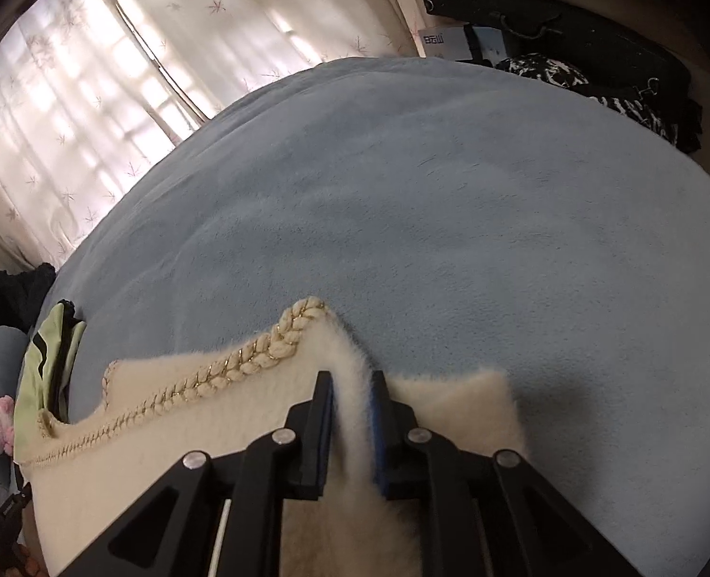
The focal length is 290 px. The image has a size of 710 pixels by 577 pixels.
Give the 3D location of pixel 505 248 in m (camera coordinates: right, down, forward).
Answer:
(0.080, -0.022, 0.138)

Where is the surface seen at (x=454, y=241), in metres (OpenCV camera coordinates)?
(0.055, -0.026, 0.154)

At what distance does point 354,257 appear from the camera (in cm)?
17.2

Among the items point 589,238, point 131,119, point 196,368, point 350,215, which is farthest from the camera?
point 131,119

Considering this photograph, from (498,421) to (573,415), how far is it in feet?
0.108

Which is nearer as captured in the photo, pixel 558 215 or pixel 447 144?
pixel 558 215

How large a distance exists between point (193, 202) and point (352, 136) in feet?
0.748

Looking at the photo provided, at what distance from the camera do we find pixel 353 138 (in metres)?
0.274

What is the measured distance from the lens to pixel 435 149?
0.706 ft

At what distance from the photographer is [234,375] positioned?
0.137m

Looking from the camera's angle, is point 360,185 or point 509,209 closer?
point 509,209

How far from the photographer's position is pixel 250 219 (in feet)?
0.803

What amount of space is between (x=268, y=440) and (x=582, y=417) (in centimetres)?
11.4

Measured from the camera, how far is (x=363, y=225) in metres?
0.188

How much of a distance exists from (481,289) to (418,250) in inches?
1.73

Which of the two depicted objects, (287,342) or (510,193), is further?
(510,193)

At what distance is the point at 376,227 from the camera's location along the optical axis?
0.595 ft

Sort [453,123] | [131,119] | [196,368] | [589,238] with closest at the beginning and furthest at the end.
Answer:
1. [589,238]
2. [196,368]
3. [453,123]
4. [131,119]

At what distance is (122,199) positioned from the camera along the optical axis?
74.0cm

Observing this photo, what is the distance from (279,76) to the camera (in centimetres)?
80.5

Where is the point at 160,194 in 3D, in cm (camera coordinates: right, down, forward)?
(-36.3, -18.3, 43.8)

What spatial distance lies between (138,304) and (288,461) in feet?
0.917

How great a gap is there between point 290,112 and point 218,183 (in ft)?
0.623
